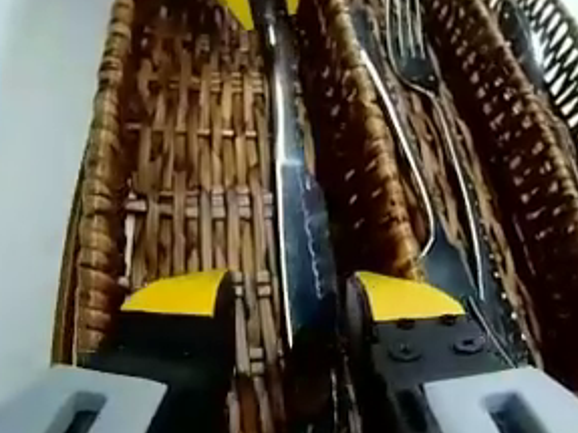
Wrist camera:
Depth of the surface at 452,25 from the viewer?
Around 20.5cm
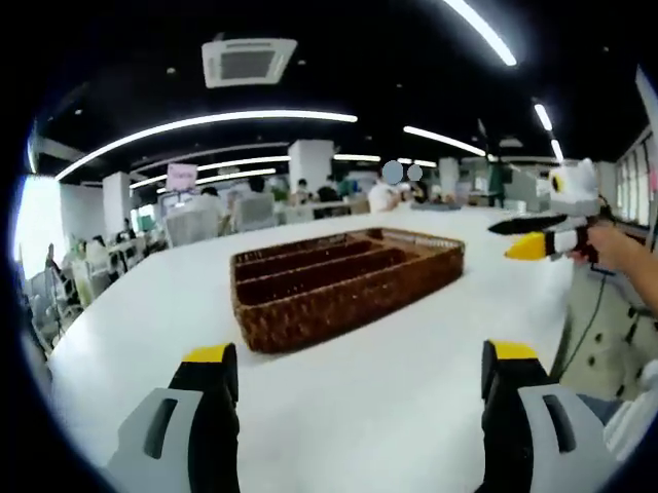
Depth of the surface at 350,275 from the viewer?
Around 32.2cm
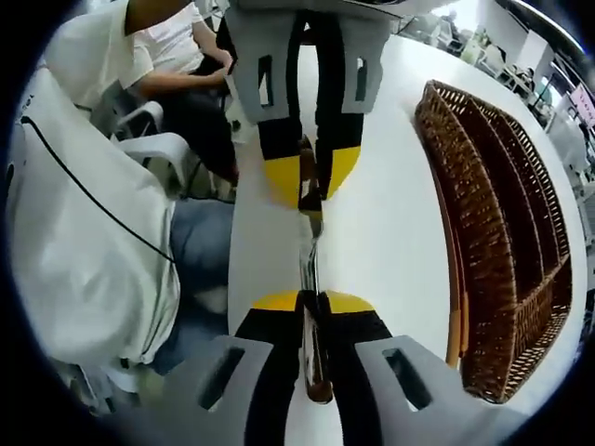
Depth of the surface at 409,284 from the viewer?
Around 12.4cm
